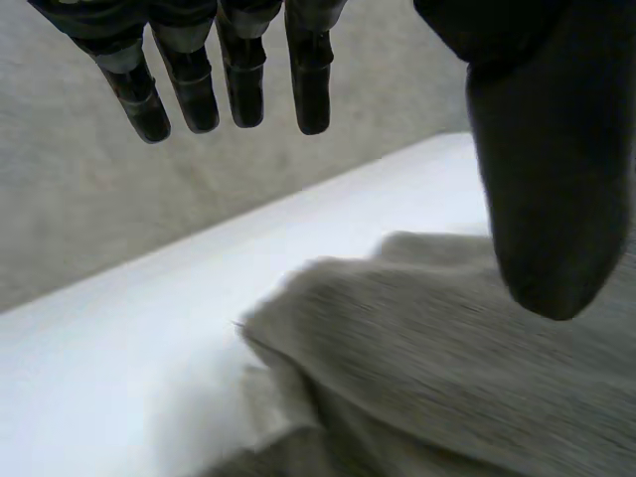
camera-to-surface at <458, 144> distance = 86.8 centimeters
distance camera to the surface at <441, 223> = 54.7 centimeters
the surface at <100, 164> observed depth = 61.3 centimeters
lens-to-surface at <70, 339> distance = 44.2 centimeters
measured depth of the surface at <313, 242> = 54.7 centimeters
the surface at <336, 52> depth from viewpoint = 78.3 centimeters
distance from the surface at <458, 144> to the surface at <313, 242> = 50.3 centimeters
